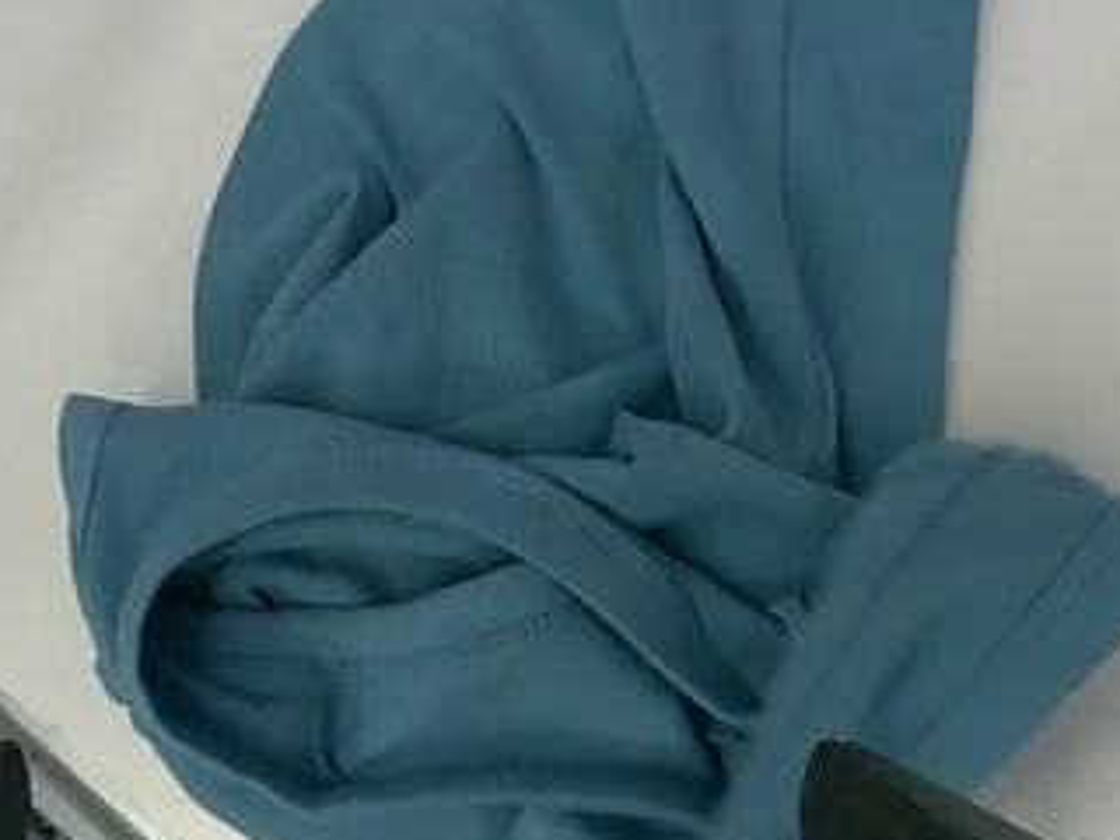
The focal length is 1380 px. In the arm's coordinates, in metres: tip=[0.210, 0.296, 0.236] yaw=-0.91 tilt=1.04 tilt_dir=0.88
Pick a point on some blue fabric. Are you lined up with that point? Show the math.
Blue fabric: pixel (558, 512)
Where the gripper would land if lowered straight down: (713, 774)
Error right in the image: about -0.030 m
Error up in the image: about 0.063 m
Image right, in the arm's axes = (cos(yaw), sin(yaw)) = (cos(-0.91), sin(-0.91)) = (0.614, -0.790)
Image up, in the arm's axes = (-sin(yaw), cos(yaw)) = (0.790, 0.614)
Move = error right * image right + error up * image up = -0.030 * (0.614, -0.790) + 0.063 * (0.790, 0.614) = (0.031, 0.062) m
Goal = tip + move = (0.210, 0.296) + (0.031, 0.062) = (0.241, 0.358) m
Distance to move = sqrt(0.031^2 + 0.062^2) = 0.069 m
Lined up (within 0.02 m)? 0.069 >= 0.02, so no
